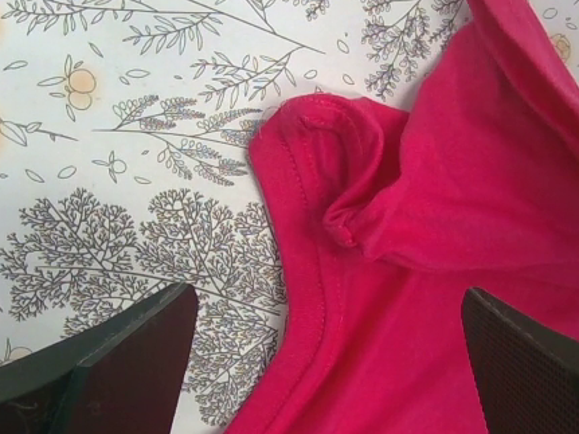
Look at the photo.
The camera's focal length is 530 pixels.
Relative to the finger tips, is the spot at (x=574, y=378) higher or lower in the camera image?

Lower.

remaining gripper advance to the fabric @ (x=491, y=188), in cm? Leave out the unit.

10.0

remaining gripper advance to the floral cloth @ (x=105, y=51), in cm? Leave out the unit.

11.2

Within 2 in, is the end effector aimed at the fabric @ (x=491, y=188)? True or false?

False.

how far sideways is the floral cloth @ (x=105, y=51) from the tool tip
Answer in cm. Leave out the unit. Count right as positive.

-9.1

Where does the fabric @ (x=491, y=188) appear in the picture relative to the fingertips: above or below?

Above.

